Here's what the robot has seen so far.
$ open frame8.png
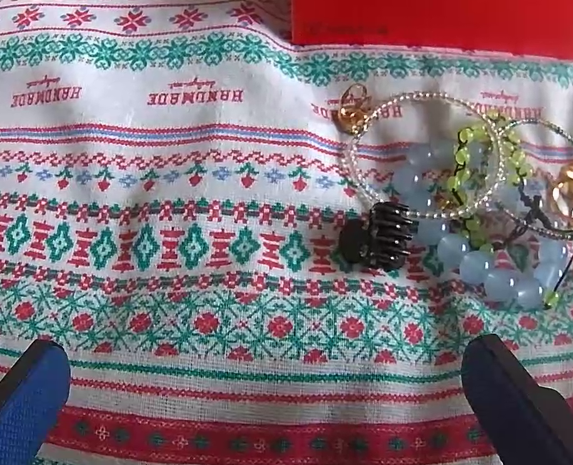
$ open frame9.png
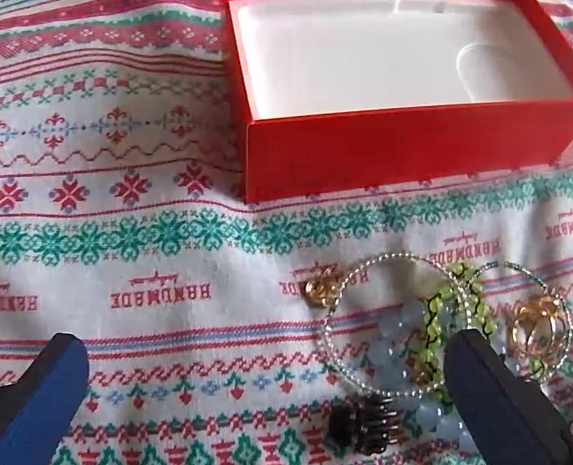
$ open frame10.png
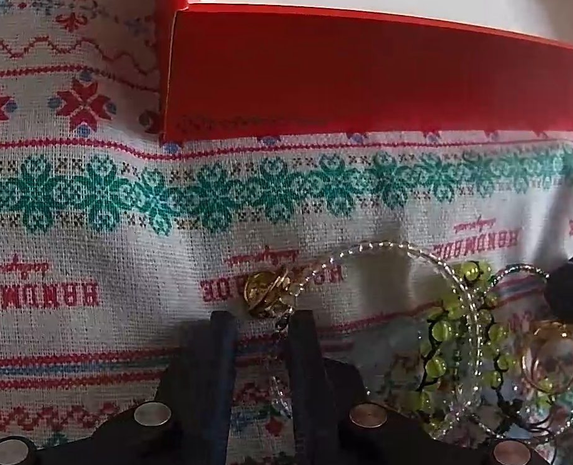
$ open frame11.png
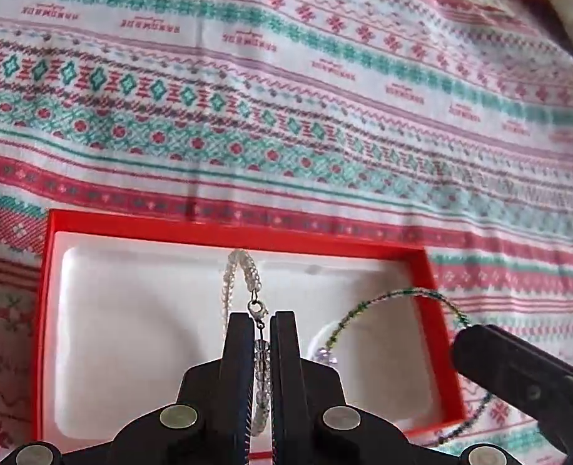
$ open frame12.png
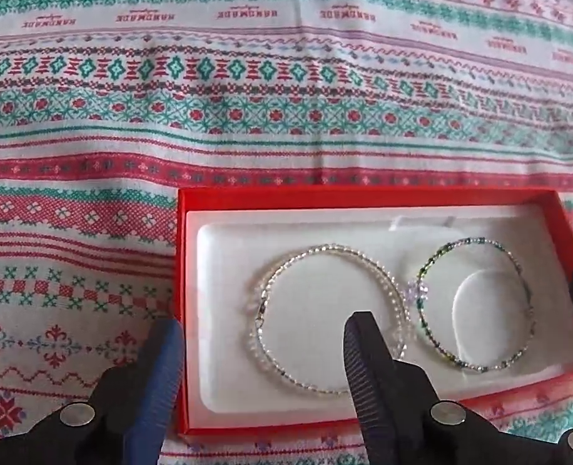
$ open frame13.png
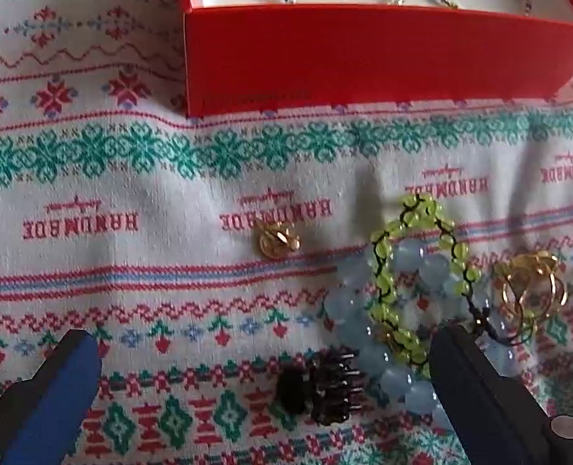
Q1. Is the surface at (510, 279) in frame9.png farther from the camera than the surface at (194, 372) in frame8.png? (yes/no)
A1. yes

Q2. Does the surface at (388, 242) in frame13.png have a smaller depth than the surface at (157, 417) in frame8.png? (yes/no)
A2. no

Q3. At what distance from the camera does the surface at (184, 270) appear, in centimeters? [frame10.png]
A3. approx. 11.8 cm

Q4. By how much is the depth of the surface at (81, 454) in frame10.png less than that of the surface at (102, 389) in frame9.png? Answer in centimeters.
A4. 9.6 cm

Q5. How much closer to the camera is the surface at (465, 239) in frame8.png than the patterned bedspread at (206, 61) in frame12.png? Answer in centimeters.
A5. 9.3 cm

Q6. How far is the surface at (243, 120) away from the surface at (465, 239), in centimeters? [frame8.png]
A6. approx. 9.9 cm

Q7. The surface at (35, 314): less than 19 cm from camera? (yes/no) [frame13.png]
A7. yes

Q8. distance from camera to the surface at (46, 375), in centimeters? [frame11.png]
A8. approx. 14.3 cm

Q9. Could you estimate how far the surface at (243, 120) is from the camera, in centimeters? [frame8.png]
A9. approx. 18.1 cm

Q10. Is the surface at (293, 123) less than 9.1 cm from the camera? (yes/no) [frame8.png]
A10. no

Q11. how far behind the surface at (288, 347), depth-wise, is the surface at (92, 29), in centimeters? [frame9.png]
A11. approx. 4.3 cm

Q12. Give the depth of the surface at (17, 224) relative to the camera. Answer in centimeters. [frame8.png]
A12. approx. 16.1 cm

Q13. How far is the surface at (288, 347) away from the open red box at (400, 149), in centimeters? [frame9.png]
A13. approx. 9.6 cm

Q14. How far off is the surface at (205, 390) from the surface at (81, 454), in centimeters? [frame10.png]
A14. approx. 2.8 cm

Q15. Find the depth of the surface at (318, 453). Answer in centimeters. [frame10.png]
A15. approx. 7.2 cm

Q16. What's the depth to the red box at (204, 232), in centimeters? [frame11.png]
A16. approx. 18.9 cm

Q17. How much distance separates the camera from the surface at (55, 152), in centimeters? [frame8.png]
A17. approx. 17.7 cm

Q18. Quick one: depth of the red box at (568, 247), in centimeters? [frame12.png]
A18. approx. 19.3 cm

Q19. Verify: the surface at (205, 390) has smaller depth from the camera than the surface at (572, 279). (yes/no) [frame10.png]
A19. yes

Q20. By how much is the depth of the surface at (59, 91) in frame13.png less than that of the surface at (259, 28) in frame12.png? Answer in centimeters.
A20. 13.9 cm

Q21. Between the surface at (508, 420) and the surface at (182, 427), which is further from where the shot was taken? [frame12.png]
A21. the surface at (508, 420)

